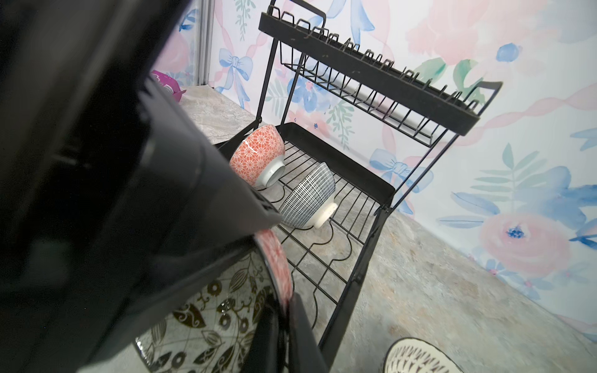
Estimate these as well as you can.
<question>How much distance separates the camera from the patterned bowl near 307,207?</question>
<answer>29.6 centimetres</answer>
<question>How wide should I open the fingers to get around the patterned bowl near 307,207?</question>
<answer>9.4 centimetres</answer>
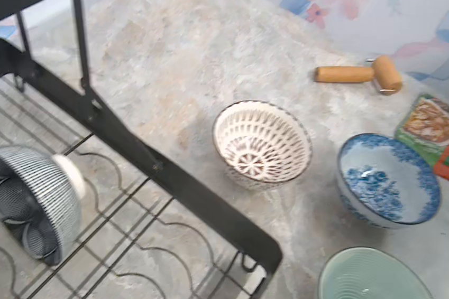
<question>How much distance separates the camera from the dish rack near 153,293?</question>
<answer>35.1 centimetres</answer>
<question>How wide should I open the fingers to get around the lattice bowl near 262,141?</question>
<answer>10.0 centimetres</answer>
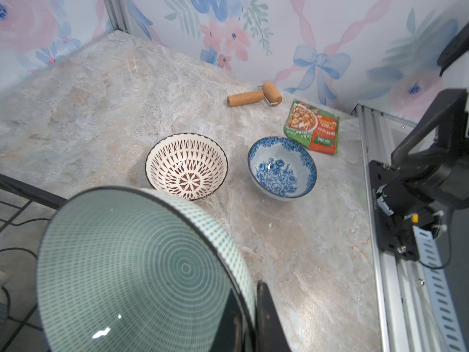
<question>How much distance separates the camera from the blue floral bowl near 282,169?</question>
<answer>37.1 centimetres</answer>
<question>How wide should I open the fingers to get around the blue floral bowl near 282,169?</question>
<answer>10.9 centimetres</answer>
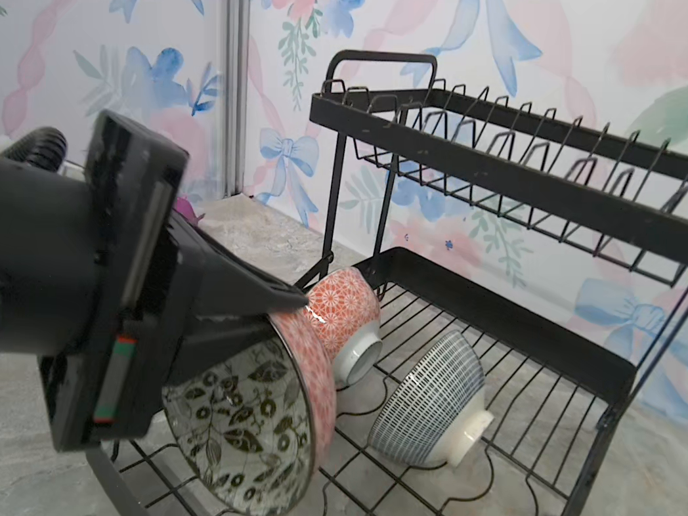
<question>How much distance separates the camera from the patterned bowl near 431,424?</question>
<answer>31.5 centimetres</answer>
